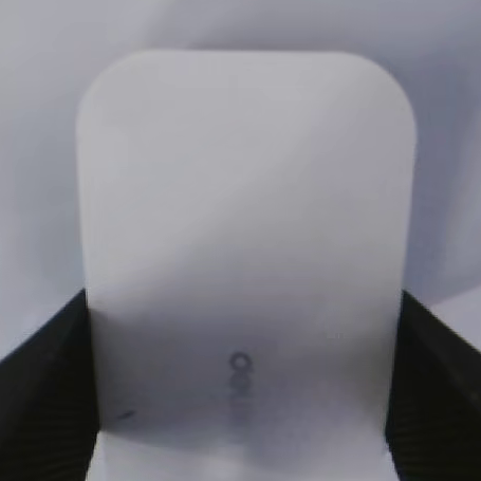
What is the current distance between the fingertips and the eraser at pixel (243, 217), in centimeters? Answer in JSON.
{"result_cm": 3.3}
